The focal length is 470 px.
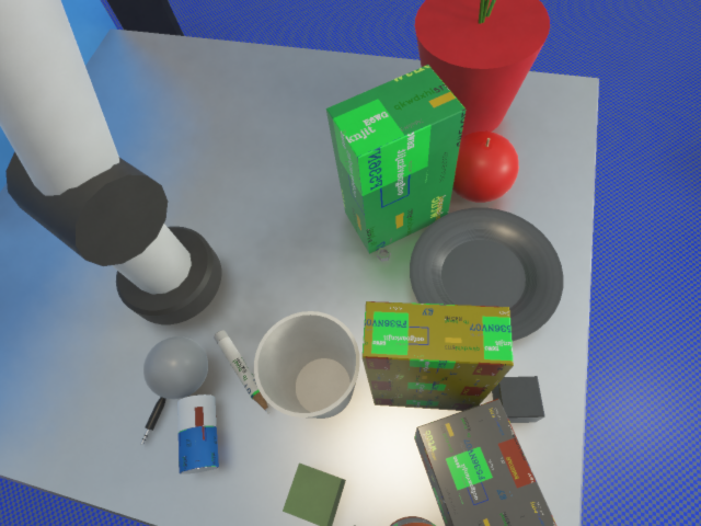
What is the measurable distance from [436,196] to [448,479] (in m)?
0.257

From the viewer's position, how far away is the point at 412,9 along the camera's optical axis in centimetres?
194.3

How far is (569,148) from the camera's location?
542 mm

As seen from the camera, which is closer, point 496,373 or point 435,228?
point 496,373

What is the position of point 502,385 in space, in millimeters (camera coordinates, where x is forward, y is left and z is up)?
(401, -129, -103)

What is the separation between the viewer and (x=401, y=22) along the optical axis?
6.278 feet

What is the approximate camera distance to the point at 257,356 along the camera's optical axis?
14.61 inches

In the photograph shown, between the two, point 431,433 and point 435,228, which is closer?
point 431,433

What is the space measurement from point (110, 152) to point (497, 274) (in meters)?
0.361

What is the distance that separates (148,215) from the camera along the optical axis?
370 millimetres

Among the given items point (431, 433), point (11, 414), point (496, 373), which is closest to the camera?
point (496, 373)

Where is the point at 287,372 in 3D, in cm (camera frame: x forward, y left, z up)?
(42.7, 5.7, -9.8)

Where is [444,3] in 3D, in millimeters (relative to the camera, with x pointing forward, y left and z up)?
(493, -98, 270)

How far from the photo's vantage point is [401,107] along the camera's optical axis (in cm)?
38.0

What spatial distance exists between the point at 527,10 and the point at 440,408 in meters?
0.400

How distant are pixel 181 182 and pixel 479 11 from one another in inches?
14.92

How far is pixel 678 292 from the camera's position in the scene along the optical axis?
1317mm

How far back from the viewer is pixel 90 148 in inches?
12.38

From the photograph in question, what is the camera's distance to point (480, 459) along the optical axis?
338 millimetres

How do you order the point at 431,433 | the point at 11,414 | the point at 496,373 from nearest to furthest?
the point at 496,373, the point at 431,433, the point at 11,414

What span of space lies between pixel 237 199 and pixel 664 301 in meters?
1.268

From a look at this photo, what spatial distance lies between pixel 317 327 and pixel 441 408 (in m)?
0.134

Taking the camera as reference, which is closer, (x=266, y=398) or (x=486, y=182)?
(x=266, y=398)
